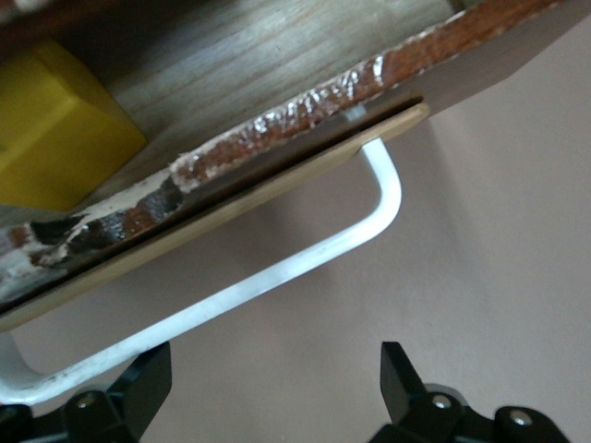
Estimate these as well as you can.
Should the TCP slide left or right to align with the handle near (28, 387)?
Left.
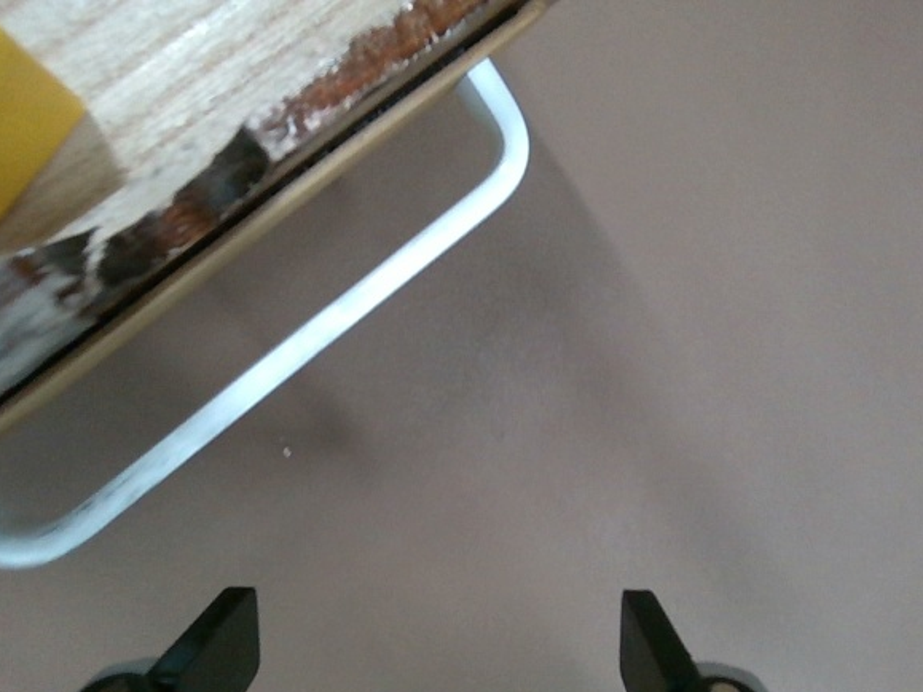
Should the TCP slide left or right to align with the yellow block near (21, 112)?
Left.
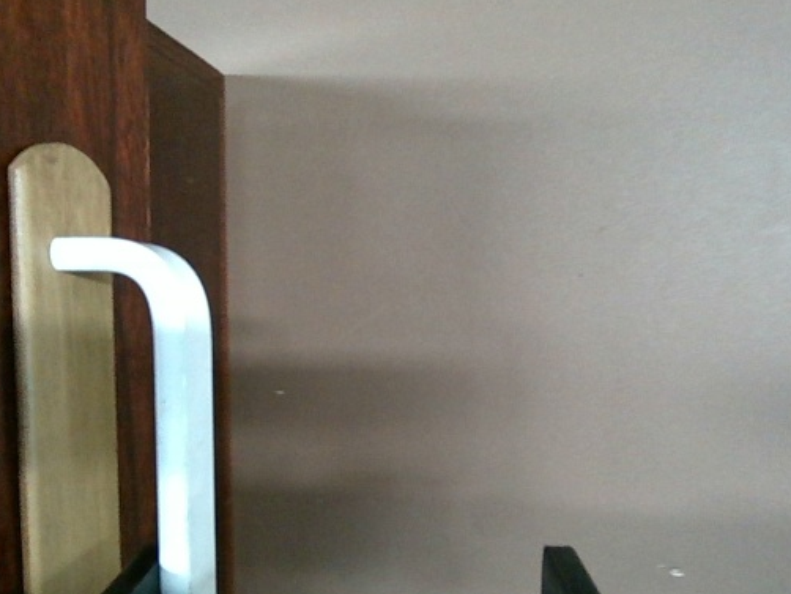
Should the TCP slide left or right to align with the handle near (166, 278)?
Left.
